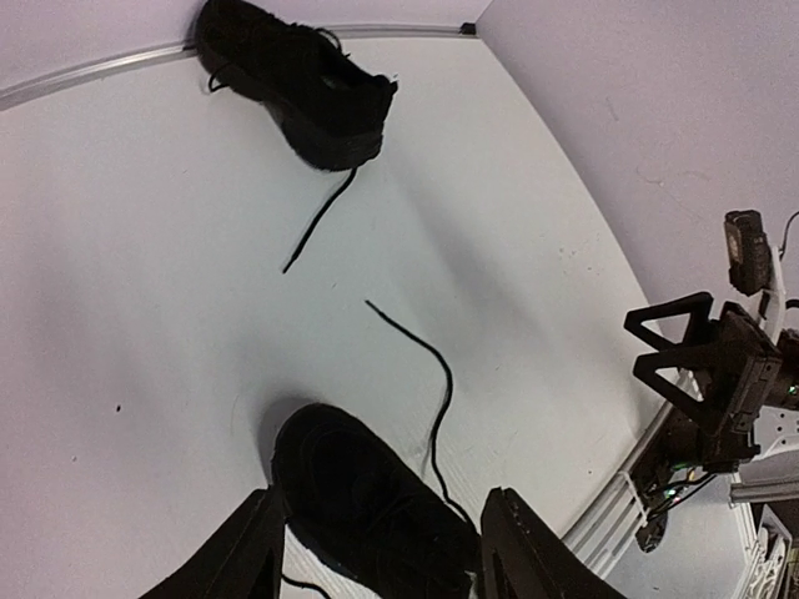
Find the gripper displacement, left-right and up-down in the camera view, that aligns it with the shoe located at [328, 106]. Give it in cm.
left by 5.9, up by 8.4
Quick check: fingertips to the shoe located at [328, 106], along the approach axis, how far in cm?
35.4
